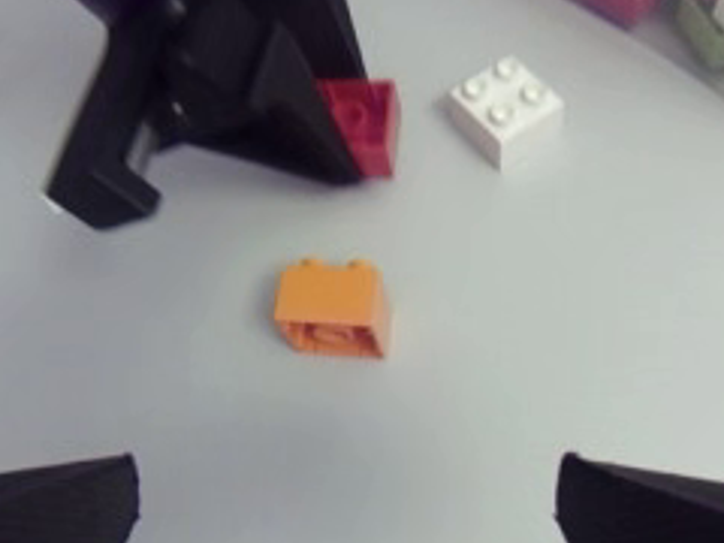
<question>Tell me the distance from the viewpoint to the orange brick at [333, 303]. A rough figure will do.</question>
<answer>21 cm</answer>
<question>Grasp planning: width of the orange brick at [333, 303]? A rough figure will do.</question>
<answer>3 cm</answer>
